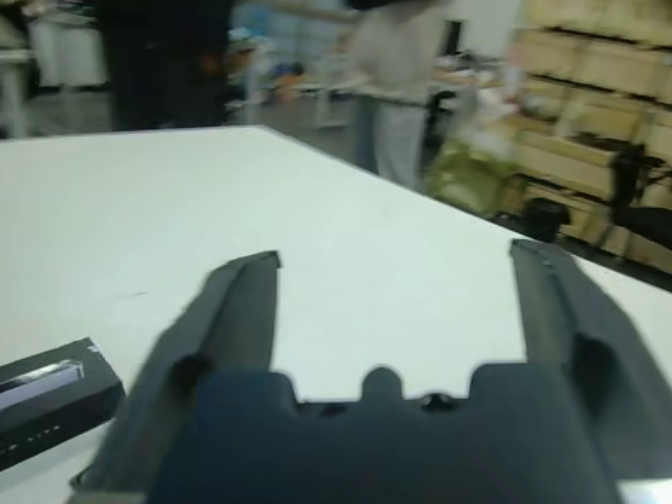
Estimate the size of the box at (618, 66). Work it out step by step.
Actual size ≈ 43.0 cm
Edges: (581, 57), (659, 76)
Apparent size = √((659 - 581)² + (76 - 57)²) = 80 px
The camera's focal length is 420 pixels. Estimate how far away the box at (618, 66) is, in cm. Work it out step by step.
Distance = focal length · actual size / apparent size = 420 · 43.0 / 80 = 225.8 cm
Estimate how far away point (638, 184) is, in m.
2.229
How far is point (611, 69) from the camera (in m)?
2.401
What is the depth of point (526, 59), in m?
2.642
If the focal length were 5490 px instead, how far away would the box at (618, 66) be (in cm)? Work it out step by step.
Distance = focal length · actual size / apparent size = 5490 · 43.0 / 80 = 2950.9 cm
